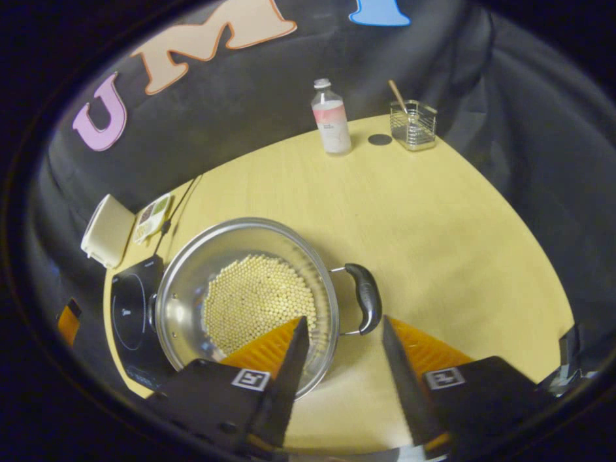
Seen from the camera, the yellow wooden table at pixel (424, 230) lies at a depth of 267 millimetres.
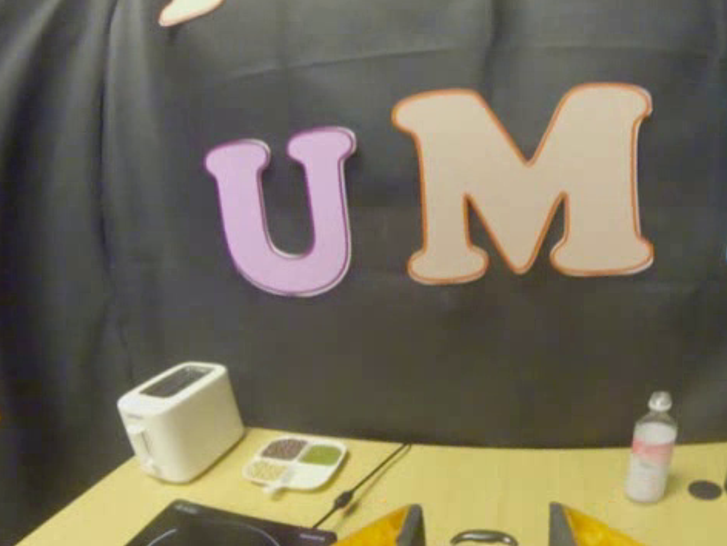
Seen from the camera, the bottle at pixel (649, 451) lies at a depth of 544 millimetres.
